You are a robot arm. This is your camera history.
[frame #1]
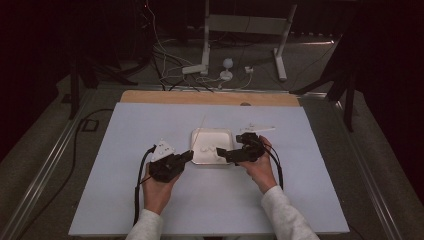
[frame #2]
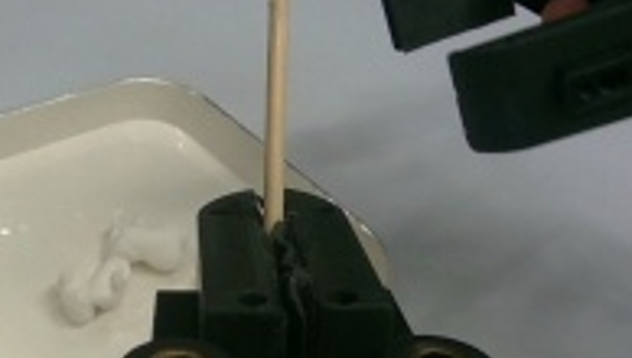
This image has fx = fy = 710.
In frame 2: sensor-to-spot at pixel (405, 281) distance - 11.5 in
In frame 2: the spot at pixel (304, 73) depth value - 15.7 in
